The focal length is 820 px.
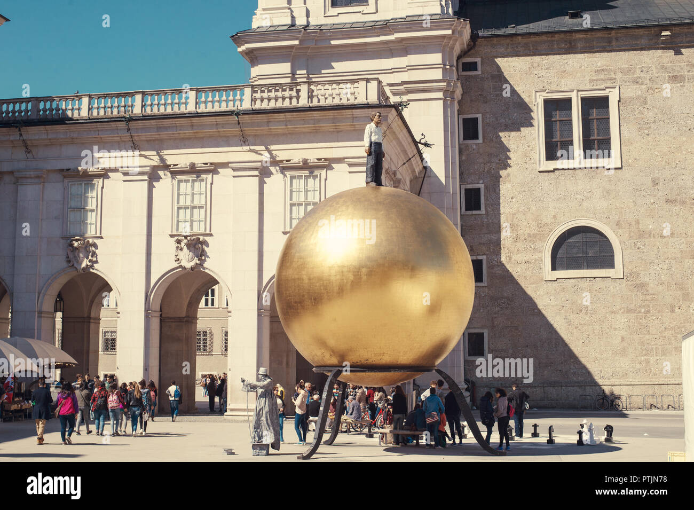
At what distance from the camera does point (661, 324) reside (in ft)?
124

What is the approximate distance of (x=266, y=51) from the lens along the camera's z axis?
3947 cm

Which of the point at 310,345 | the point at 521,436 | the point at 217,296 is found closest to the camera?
the point at 310,345

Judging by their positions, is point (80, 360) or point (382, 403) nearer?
point (382, 403)

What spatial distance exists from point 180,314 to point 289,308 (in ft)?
63.7

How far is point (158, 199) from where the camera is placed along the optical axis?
3002 centimetres

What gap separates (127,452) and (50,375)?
10374mm

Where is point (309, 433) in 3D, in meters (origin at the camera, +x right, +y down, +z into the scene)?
(-1.09, 5.25, 24.08)

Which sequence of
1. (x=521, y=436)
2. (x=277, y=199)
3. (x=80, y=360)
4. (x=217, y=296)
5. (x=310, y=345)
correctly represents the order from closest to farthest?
(x=310, y=345) < (x=521, y=436) < (x=277, y=199) < (x=80, y=360) < (x=217, y=296)

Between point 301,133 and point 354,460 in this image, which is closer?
point 354,460

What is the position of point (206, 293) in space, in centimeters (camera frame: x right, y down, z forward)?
(-1070, 293, 6241)

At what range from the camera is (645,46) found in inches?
1563

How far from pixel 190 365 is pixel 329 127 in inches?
474

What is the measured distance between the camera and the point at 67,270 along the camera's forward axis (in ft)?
98.7

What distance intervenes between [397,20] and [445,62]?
293cm

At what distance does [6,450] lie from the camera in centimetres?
1909

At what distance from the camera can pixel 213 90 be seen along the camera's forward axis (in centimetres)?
3006

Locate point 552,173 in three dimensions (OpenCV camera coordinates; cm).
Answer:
(999, -397, 3969)

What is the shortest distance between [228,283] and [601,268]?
18.9 m

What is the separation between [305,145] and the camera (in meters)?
29.3

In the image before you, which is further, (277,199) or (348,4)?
(348,4)

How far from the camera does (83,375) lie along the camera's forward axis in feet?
112

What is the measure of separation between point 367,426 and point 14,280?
14891 millimetres
